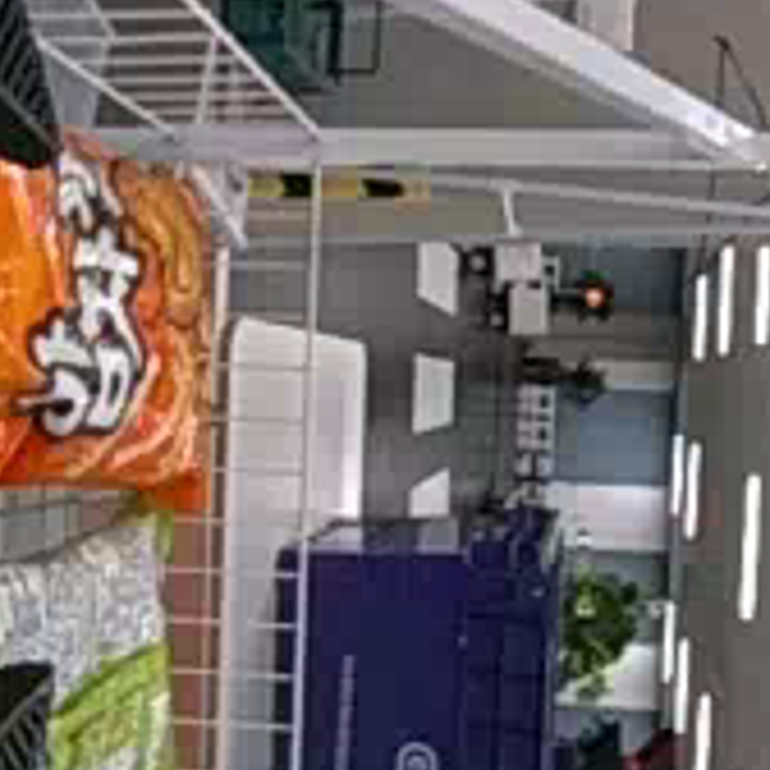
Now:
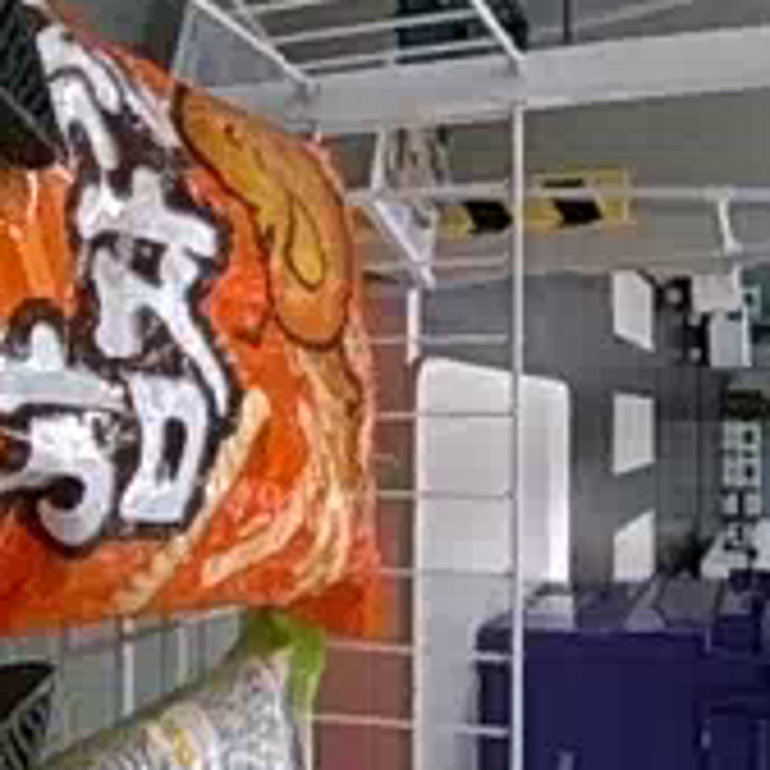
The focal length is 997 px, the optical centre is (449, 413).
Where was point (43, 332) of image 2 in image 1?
[59, 324]
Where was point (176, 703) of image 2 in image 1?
[94, 535]
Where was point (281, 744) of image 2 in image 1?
[151, 574]
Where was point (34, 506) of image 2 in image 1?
[41, 413]
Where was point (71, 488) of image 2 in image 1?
[68, 405]
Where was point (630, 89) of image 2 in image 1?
[390, 161]
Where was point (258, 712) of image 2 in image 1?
[139, 548]
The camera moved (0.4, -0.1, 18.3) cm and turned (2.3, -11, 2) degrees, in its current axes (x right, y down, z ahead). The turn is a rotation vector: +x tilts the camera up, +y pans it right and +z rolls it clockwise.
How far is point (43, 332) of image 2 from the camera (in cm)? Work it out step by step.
Same point in image 1: (59, 324)
Lens distortion: small
With the camera's turn undone = (59, 324) rotated by (-2.3, 11, -2) degrees = (265, 378)
Parallax in x = 265 - 43 = 222 px
Pixels from centre = 265 - 449 = -184 px
Depth = (focal length × move right - pixels from centre × move ahead) / parallax = (997 × 0.4 - (-184) × 18.3) / 222 = (398.8 - (-3367.2)) / 222 = 3766 / 222 = 17.0 cm
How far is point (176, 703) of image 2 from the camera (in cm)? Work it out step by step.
Same point in image 1: (94, 535)
Lens distortion: small
With the camera's turn undone = (94, 535) rotated by (-2.3, 11, -2) degrees = (302, 578)
Parallax in x = 302 - 176 = 126 px
Pixels from centre = 302 - 449 = -147 px
Depth = (focal length × move right - pixels from centre × move ahead) / parallax = (997 × 0.4 - (-147) × 18.3) / 126 = (398.8 - (-2690.1)) / 126 = 3088.9 / 126 = 24.5 cm
